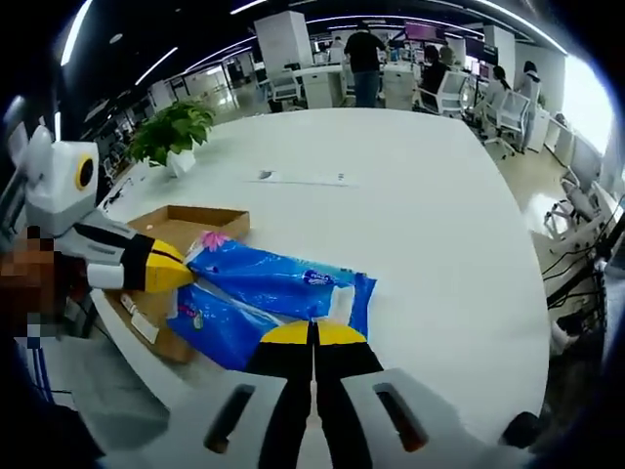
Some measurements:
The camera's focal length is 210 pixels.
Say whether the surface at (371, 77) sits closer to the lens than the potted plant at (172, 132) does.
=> nope
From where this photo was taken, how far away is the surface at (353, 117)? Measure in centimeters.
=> 75.6 cm
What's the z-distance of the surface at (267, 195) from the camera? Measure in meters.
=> 0.486 m
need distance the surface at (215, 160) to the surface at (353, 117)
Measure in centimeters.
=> 58.7 cm
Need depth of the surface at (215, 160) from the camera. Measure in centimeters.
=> 71.5 cm
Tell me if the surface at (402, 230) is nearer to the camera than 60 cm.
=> yep
